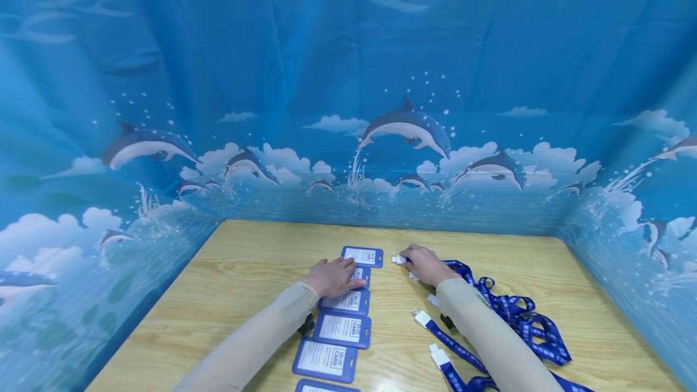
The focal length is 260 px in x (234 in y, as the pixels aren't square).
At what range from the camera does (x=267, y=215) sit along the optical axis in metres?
0.783

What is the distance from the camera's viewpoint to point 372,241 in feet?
2.410

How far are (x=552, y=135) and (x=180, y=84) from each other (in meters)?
0.742

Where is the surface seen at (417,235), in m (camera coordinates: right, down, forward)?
(0.198, 0.127, 0.752)

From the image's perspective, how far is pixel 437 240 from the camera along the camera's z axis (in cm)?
73.3

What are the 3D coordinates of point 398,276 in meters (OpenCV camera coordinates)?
(0.119, 0.216, 0.628)

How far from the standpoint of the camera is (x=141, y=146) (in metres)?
0.533

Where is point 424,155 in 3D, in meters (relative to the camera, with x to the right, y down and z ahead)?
(0.167, -0.101, 0.571)

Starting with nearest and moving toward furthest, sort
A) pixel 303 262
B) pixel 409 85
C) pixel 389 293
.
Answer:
pixel 409 85, pixel 389 293, pixel 303 262

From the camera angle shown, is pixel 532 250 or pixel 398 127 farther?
pixel 532 250

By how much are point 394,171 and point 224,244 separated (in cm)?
51.2

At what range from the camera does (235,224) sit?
79.4 centimetres

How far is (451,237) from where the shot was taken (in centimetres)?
74.1

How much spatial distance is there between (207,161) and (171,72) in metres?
0.218

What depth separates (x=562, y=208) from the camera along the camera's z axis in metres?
0.669

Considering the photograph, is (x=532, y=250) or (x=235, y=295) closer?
(x=235, y=295)

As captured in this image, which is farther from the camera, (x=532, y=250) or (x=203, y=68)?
(x=532, y=250)

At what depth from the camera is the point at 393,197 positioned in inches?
26.24

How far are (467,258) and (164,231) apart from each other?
2.504 feet

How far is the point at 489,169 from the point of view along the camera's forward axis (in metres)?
0.583

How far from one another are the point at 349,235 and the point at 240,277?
309 millimetres

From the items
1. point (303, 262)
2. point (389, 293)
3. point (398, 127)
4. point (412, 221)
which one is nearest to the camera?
point (398, 127)

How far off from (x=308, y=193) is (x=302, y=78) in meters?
0.316
